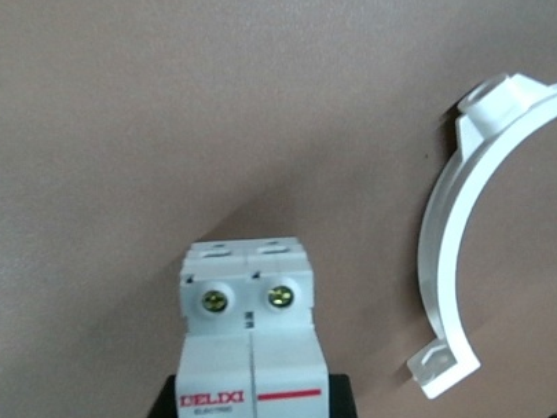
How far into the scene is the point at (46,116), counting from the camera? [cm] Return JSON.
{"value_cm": 16.9}

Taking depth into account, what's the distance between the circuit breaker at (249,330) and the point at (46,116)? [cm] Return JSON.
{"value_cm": 9.4}

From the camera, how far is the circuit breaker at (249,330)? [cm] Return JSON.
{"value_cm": 14.1}

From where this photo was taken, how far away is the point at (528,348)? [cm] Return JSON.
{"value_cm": 20.0}

